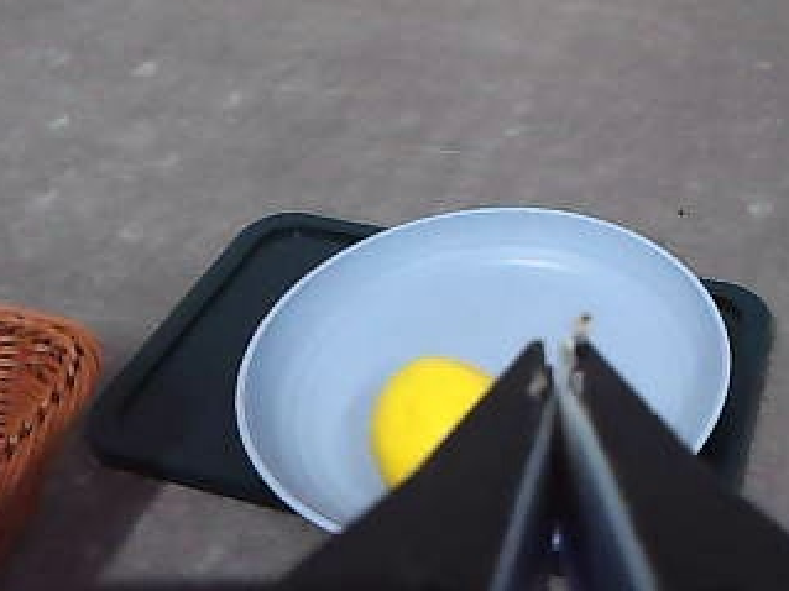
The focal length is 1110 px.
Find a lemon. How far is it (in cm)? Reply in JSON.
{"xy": [431, 391], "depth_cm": 40.2}
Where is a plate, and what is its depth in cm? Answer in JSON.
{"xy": [476, 283], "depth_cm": 51.9}
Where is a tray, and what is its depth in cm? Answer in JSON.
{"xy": [162, 419], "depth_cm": 47.3}
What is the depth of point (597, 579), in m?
0.101
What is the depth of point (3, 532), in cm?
40.8
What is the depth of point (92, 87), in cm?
71.5
